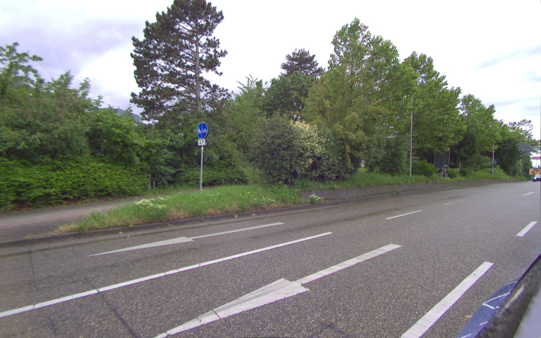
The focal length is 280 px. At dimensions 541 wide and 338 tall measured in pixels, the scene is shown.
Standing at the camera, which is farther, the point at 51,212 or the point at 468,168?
the point at 468,168

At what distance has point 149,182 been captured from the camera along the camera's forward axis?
15917 millimetres

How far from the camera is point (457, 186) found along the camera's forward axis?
84.6 ft

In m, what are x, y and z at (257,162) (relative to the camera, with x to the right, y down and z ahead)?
(-0.46, -0.17, 12.97)

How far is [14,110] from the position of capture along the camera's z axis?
10089 mm

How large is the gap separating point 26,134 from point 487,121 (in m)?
46.1

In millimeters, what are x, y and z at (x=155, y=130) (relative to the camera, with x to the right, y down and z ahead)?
(-7419, -2274, 18726)

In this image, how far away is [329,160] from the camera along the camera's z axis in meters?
13.9

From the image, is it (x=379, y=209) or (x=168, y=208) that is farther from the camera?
(x=379, y=209)

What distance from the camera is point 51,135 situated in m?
10.2

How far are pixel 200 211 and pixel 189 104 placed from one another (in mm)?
13863

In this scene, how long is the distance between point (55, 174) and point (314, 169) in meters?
10.9

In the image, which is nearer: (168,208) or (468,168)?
(168,208)

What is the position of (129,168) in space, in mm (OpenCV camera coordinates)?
(-6664, 139, 13558)

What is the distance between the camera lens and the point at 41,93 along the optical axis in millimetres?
15543

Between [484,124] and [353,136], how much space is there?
34.0 m

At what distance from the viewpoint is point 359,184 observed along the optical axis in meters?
15.3

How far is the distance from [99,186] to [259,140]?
7.15 meters

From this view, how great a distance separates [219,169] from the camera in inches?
786

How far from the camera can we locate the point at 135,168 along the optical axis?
13974 millimetres

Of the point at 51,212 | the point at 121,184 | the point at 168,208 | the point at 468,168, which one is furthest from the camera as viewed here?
the point at 468,168

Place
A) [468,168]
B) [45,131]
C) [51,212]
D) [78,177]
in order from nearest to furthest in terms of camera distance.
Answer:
[51,212]
[45,131]
[78,177]
[468,168]

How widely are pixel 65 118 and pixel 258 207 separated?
859 centimetres
